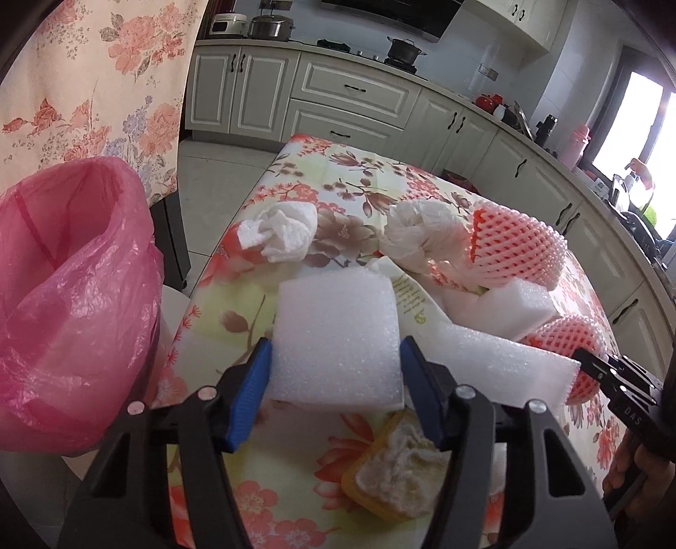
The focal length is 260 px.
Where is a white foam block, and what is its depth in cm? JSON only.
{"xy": [336, 324], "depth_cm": 11.3}
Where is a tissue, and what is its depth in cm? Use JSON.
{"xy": [285, 227], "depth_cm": 18.9}
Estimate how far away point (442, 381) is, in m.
0.079
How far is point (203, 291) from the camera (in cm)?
17.8
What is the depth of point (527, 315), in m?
0.147
